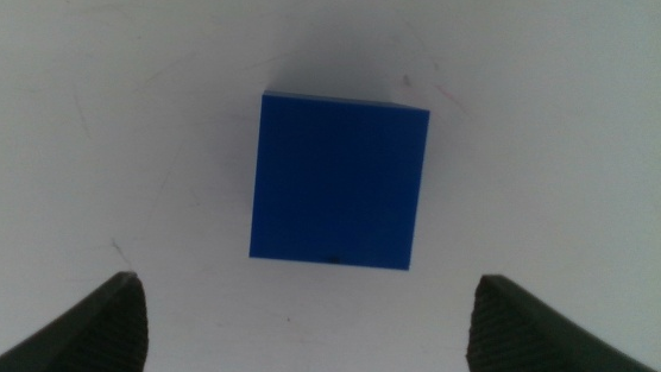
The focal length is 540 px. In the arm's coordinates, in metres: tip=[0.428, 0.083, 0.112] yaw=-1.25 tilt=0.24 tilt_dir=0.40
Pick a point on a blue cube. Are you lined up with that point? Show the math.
Blue cube: pixel (339, 181)
Going straight down, the gripper lands at: (305, 248)
Error right in the image ≈ 0.010 m
Error up in the image ≈ 0.022 m
Image right, in the arm's axes = (cos(yaw), sin(yaw)) = (cos(-1.25), sin(-1.25)) = (0.315, -0.949)
Image up, in the arm's axes = (-sin(yaw), cos(yaw)) = (0.949, 0.315)
Move = error right × image right + error up × image up = 0.010 × (0.315, -0.949) + 0.022 × (0.949, 0.315) = (0.024, -0.003) m
Target = tip + move = (0.428, 0.083) + (0.024, -0.003) = (0.452, 0.080) m
Distance to move = √(0.024² + (-0.003)²) = 0.024 m
Lined up (within 0.02 m)? 0.024 ≥ 0.02, so no
